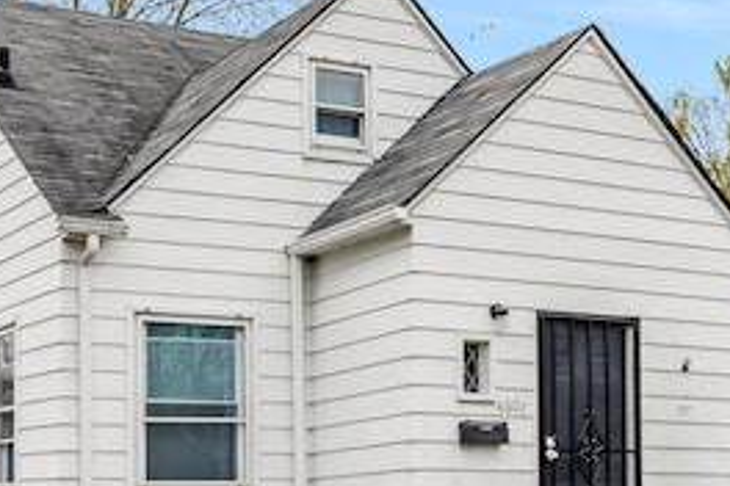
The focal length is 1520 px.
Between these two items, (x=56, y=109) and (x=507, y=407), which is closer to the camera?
(x=507, y=407)

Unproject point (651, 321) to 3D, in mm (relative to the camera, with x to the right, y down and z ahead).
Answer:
(2127, 589, 11372)

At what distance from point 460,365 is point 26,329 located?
136 inches

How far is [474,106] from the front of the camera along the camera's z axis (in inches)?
463

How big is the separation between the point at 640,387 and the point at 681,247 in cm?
118

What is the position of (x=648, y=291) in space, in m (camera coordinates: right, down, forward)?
(2.11, 0.36, 11.41)

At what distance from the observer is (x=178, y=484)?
1123 centimetres

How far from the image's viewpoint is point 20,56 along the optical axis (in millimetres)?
13399

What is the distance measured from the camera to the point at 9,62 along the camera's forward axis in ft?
42.7

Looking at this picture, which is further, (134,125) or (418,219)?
(134,125)

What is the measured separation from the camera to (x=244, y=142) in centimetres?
1187

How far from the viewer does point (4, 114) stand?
40.3 ft

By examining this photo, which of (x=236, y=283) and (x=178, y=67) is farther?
(x=178, y=67)

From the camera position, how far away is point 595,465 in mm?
11050

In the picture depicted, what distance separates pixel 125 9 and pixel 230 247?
48.5 feet

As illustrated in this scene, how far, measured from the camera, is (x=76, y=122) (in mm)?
12611

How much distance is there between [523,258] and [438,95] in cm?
244

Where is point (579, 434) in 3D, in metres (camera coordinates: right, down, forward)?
(1.54, 1.39, 10.98)

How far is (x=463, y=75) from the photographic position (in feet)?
42.7

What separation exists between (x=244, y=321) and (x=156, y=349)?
0.74 m

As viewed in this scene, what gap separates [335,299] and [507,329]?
1.48m
